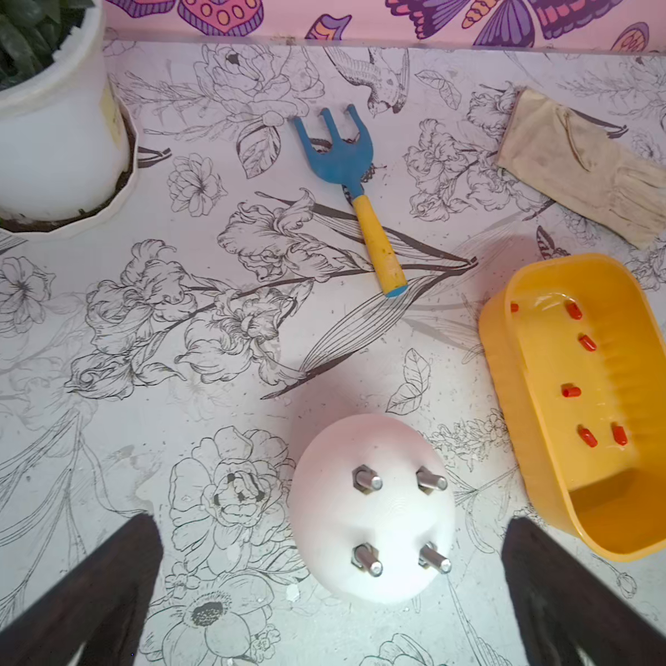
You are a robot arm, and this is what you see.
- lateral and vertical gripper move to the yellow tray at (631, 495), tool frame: right: 30.0 cm, then down: 22.4 cm
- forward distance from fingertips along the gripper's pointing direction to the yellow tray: 20.1 cm
